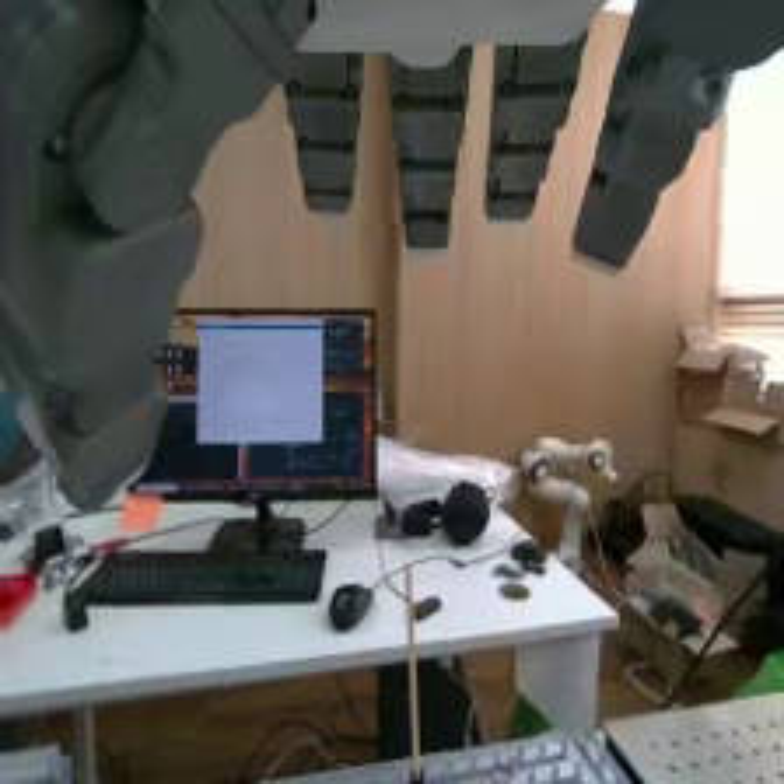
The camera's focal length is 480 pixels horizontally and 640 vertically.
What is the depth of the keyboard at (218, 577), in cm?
88.6
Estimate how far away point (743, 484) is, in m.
2.63
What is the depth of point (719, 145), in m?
3.08
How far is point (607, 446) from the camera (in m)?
2.70
